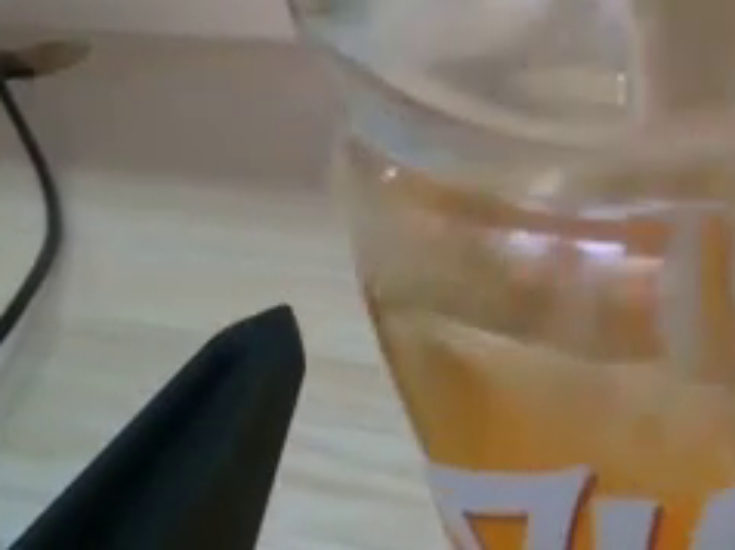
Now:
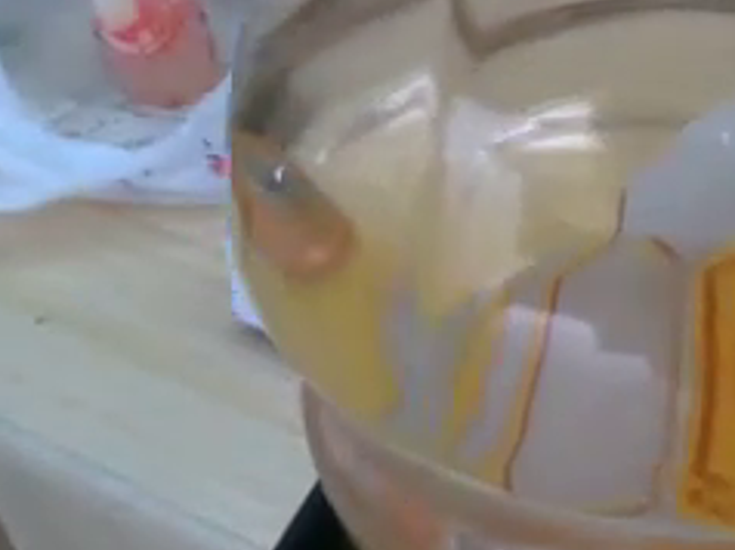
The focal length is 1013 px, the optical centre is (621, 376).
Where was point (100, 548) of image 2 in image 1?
out of view
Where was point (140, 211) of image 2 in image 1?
out of view
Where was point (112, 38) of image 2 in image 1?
out of view
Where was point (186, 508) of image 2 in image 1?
out of view
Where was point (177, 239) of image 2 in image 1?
out of view
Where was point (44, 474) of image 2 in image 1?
out of view
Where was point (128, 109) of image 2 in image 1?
out of view
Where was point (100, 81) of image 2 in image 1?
out of view
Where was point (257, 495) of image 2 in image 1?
out of view
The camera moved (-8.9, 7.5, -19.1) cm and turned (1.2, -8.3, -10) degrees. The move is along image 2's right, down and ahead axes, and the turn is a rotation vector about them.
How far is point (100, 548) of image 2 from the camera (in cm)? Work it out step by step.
Same point in image 1: out of view, so can't triangulate
Depth: about 38.6 cm
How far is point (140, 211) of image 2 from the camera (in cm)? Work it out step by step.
Same point in image 1: out of view, so can't triangulate
Depth: about 48.5 cm
